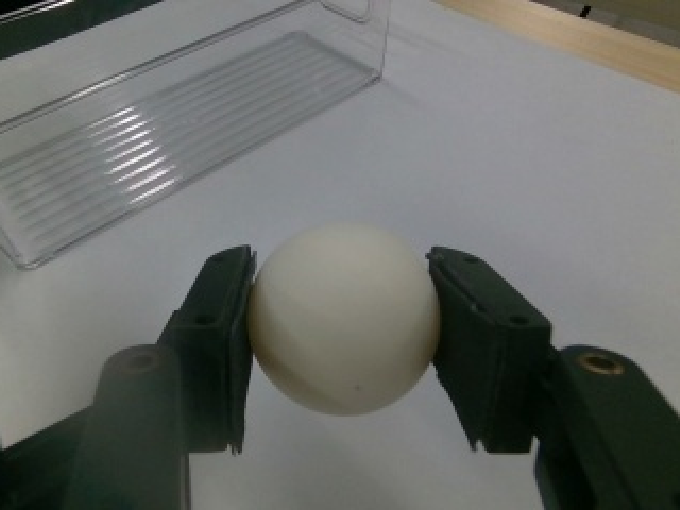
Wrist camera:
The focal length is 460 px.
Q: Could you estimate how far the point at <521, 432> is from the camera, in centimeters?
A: Estimated at 7.9 centimeters.
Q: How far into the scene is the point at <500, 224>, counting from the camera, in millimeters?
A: The depth is 233 millimeters.
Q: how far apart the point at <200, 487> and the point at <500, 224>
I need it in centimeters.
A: It's about 17.6 centimeters.
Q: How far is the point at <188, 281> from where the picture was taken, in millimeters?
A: The depth is 211 millimeters.
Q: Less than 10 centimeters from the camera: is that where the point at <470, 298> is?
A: Yes
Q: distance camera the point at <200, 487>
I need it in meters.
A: Looks like 0.156 meters.
